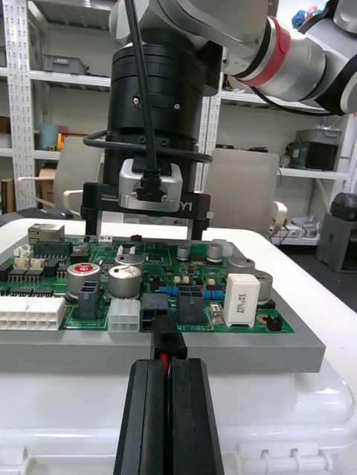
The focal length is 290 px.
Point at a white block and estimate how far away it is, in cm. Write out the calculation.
Pixel: (241, 300)
Endpoints: (238, 324), (244, 274)
Apparent span = √((244 − 238)² + (324 − 274)²) = 50 px
Real span ≈ 2.5 cm
Distance from the camera = focal length × real span ÷ apparent span = 290 × 2.5 ÷ 50 = 14.5 cm
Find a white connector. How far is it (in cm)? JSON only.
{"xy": [11, 312], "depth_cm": 13.2}
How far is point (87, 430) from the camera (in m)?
0.138
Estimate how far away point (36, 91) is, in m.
2.219
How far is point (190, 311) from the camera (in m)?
0.145
